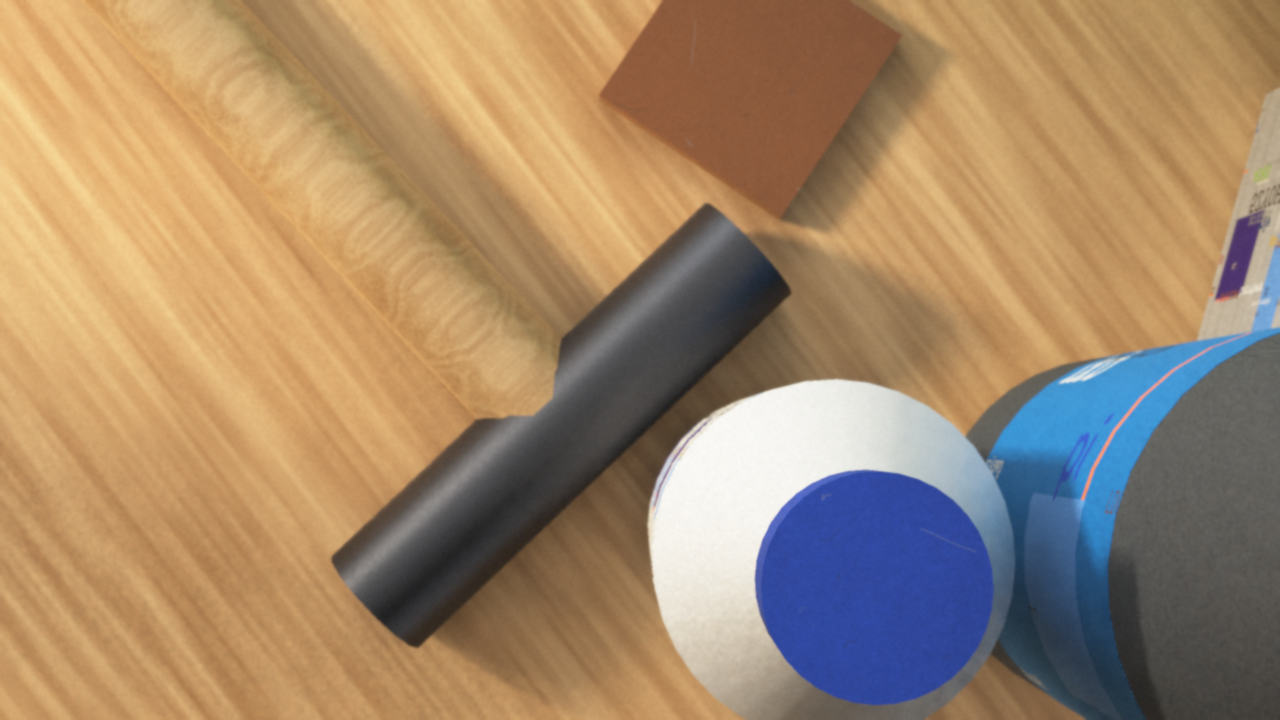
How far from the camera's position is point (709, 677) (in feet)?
0.954

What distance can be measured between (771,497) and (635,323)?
128 millimetres

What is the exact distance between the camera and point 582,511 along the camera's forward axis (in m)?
0.416

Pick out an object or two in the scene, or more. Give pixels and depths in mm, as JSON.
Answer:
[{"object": "bottle", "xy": [830, 554], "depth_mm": 243}, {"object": "tile", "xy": [750, 85], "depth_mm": 413}]

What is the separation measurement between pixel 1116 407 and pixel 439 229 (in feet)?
0.517

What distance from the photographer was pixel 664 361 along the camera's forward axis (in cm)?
39.2

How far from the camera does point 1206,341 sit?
0.308 m

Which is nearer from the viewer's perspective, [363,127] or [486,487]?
[486,487]

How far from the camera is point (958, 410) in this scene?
417 millimetres

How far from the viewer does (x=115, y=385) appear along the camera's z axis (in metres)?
0.417

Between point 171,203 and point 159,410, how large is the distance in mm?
46

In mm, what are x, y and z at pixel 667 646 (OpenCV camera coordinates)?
(6, 63, 415)

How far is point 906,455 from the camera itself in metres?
0.275

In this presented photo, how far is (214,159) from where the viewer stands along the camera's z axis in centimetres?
41.9

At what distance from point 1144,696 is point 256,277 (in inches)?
9.09

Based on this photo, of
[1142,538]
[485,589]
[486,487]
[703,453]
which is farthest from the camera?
[485,589]

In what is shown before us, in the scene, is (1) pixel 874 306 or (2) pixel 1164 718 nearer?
(2) pixel 1164 718

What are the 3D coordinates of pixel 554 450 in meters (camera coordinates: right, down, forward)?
(-0.018, 0.019, 0.390)
